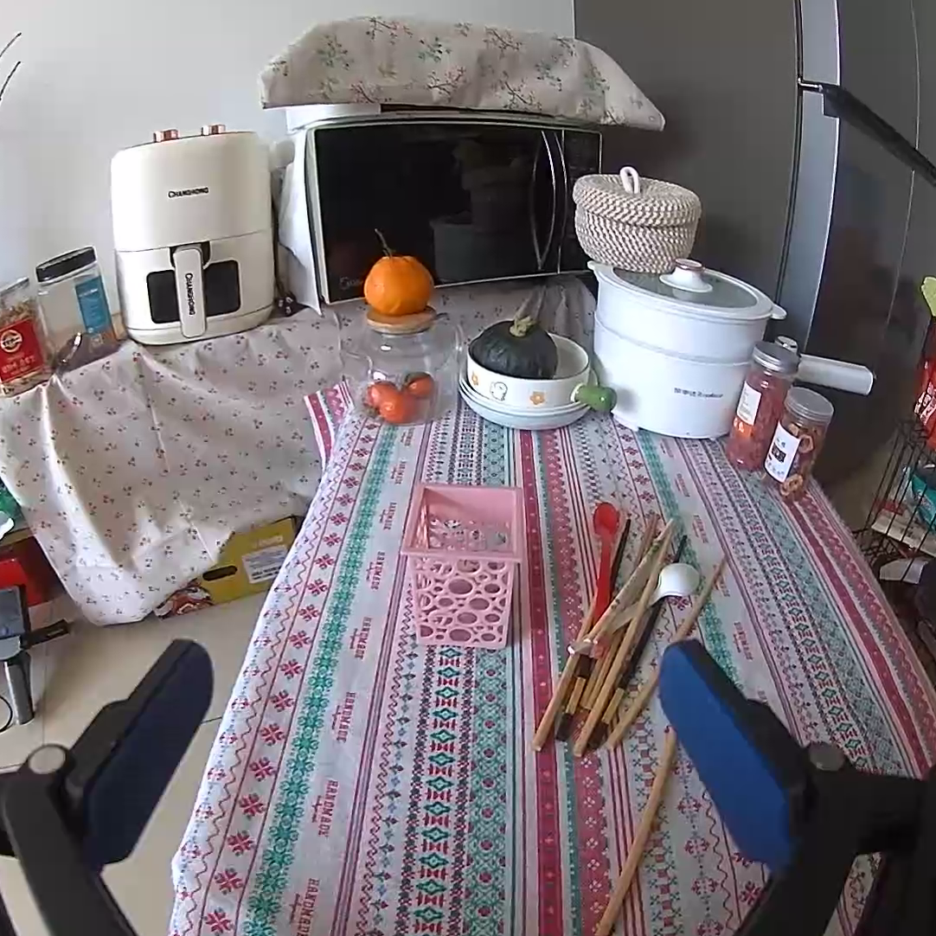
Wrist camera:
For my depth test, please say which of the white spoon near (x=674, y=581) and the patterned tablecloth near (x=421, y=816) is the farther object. the white spoon
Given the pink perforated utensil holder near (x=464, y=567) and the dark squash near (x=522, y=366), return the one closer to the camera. the pink perforated utensil holder
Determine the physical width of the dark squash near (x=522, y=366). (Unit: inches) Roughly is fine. 4 inches
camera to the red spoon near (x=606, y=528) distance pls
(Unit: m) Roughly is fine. 0.48 meters
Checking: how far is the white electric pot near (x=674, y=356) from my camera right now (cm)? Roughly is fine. 53 centimeters
